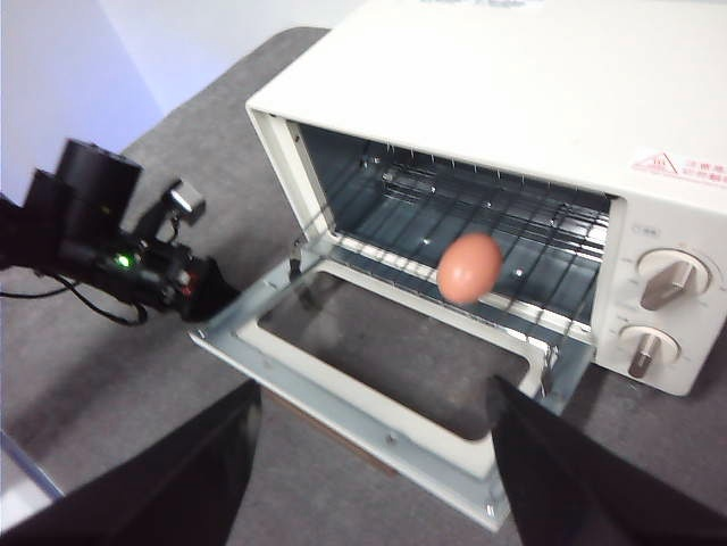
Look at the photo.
Operator: The gripper needs to line up with the egg; what side-to-side move does that take?
[A] 2.7 inches right
[B] 2.7 inches left
Robot: [A]
Operator: How far in front of the tool tip does the egg sit along the gripper's pointing direction, ignoring sideways offset?
[A] 9.6 inches
[B] 20.5 inches
Robot: [A]
